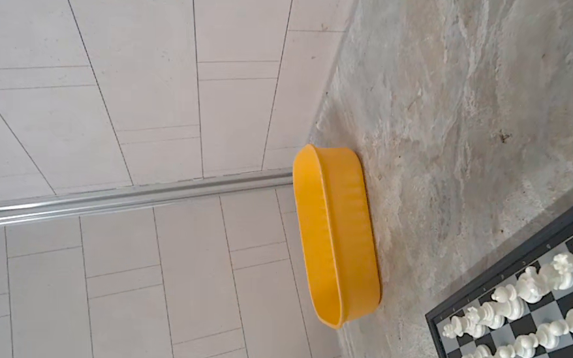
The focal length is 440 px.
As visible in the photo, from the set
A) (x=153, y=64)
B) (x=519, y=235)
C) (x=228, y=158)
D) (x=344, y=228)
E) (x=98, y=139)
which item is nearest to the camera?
(x=519, y=235)

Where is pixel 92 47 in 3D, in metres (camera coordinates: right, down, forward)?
(-0.238, -0.153, 0.625)

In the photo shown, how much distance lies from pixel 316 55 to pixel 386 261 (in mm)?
324

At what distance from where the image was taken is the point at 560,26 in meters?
0.265

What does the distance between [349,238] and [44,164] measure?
0.553 meters

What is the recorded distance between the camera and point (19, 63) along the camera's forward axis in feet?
2.053

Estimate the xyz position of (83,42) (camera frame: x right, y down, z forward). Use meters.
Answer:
(-0.244, -0.155, 0.614)

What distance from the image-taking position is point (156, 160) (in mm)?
880

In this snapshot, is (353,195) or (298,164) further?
(298,164)

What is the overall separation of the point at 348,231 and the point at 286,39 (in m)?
0.280

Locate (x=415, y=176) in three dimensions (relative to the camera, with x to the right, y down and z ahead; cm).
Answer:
(14.4, -0.1, 47.0)

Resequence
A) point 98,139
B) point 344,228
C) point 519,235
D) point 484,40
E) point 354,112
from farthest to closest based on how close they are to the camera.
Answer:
point 98,139 > point 354,112 > point 344,228 > point 484,40 > point 519,235

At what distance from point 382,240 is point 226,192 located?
1.626 ft

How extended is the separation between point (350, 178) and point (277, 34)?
22.3 cm

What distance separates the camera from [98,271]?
2.959 feet

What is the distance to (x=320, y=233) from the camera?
716 mm

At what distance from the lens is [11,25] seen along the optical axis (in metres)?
0.575

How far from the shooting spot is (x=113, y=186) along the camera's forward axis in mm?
939

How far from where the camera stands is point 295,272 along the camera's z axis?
94.0 centimetres

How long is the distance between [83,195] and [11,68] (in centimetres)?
34.6

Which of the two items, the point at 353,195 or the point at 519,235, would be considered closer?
the point at 519,235

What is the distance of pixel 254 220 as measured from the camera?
979mm

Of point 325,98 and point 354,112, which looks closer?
point 354,112
